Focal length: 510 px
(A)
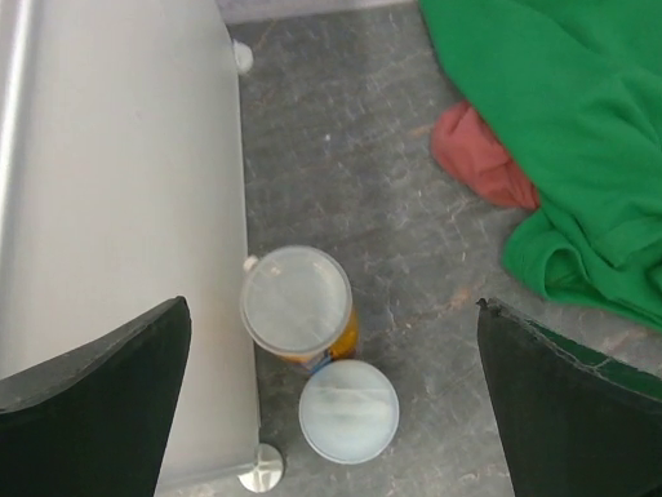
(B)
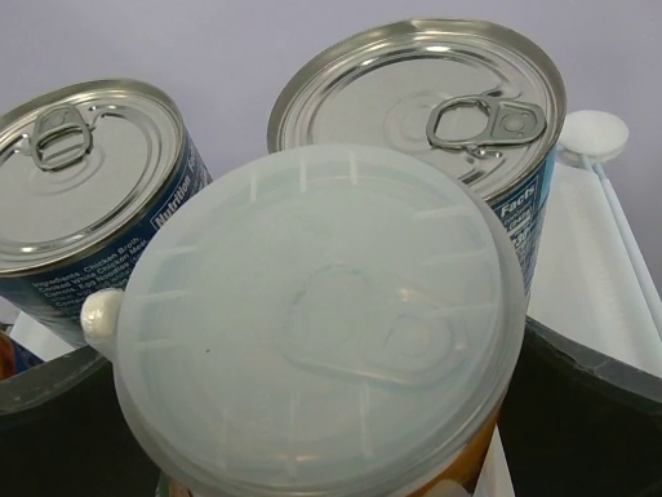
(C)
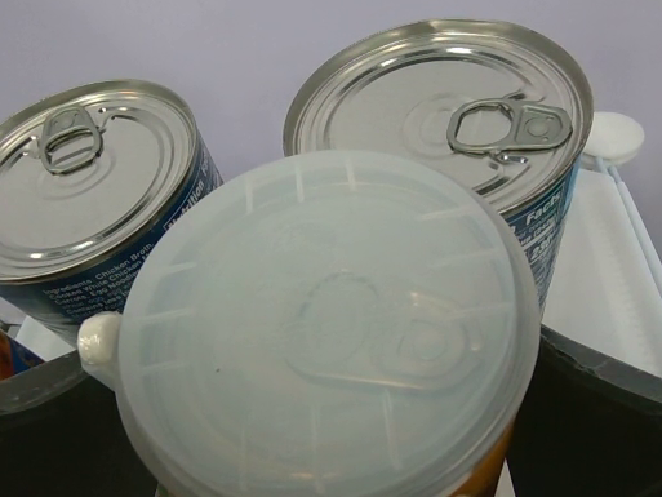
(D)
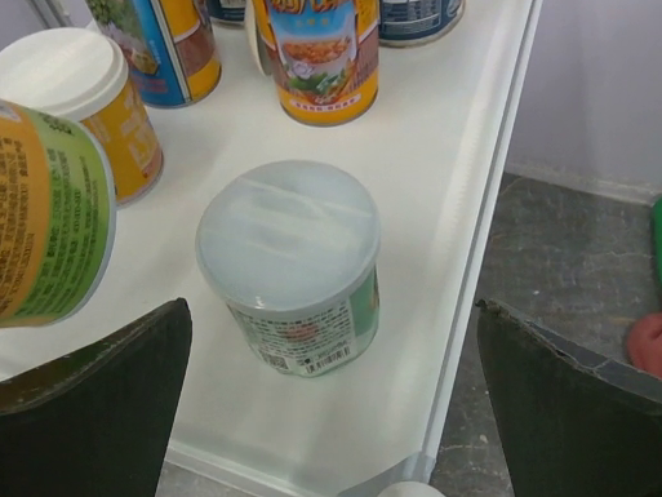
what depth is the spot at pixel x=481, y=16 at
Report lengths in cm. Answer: 34.4cm
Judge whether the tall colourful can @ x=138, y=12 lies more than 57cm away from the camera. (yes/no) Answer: no
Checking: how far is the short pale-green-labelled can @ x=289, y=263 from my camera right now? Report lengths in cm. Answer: 17.3cm
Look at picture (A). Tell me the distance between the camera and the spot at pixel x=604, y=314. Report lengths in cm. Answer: 41.1cm
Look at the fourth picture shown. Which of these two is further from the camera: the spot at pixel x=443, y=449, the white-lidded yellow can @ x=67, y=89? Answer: the spot at pixel x=443, y=449
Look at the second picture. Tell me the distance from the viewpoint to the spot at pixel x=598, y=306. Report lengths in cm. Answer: 20.8cm
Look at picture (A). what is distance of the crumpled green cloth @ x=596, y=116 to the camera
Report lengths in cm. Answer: 38.7cm
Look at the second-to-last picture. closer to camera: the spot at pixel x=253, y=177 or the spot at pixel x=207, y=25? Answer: the spot at pixel x=253, y=177
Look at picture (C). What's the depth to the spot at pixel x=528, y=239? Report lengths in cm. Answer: 13.4cm
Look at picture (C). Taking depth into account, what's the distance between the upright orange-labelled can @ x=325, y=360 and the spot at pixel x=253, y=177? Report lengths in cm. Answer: 4.0cm
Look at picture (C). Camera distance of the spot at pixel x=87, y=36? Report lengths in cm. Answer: 32.6cm
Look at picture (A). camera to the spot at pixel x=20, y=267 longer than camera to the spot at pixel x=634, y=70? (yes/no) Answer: no
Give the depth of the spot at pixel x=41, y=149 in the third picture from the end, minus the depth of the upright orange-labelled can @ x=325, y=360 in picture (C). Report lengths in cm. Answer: 10.7cm
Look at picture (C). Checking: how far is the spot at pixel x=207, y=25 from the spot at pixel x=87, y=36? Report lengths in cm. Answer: 8.3cm
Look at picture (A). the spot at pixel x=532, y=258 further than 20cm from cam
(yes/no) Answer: yes
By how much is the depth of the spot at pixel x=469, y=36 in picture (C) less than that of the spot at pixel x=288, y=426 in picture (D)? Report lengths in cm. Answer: 4.9cm
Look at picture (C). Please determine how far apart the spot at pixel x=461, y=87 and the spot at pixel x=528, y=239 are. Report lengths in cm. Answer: 5.2cm
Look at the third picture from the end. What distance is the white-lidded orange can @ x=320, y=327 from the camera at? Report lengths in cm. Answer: 7.8cm
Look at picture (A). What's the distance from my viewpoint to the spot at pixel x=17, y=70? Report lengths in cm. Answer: 15.9cm
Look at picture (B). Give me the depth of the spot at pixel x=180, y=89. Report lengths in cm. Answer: 35.1cm
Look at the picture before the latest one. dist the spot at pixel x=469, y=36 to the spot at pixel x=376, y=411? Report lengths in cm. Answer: 13.3cm
